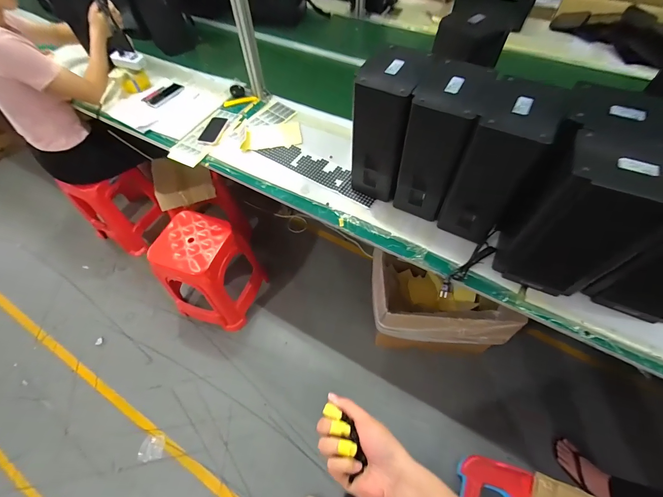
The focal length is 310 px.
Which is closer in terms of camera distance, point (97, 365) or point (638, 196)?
point (638, 196)

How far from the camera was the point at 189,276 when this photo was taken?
119.5cm

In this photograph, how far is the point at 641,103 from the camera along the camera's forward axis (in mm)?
608

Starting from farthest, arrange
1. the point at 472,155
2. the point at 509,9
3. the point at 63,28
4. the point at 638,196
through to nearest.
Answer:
the point at 509,9 > the point at 63,28 > the point at 472,155 > the point at 638,196

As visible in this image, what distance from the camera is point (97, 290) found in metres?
1.667

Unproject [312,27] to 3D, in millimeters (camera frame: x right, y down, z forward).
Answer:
(-105, -1213, 1692)

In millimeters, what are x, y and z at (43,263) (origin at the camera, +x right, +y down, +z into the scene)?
(-1621, 84, 1743)

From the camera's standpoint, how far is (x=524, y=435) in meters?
1.259

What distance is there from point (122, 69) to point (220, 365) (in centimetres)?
132.1

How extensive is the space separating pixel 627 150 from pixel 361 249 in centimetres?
118.8

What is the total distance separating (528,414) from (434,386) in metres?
0.372

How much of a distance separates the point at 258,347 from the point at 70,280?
1.143 meters

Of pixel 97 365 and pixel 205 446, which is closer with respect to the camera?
pixel 205 446

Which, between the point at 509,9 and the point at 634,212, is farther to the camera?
the point at 509,9

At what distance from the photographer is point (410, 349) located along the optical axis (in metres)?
1.393

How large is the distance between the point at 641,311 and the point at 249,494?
137.6 centimetres

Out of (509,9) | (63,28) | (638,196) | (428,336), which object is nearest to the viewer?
(638,196)

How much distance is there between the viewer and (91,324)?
1.579 m

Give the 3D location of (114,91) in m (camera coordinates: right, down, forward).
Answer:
(-0.898, -0.654, 1.281)

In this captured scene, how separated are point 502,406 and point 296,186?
4.155 feet

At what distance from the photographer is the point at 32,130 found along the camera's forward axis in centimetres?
125.5

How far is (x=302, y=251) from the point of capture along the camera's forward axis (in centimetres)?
175.4

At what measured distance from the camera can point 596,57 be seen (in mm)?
1287
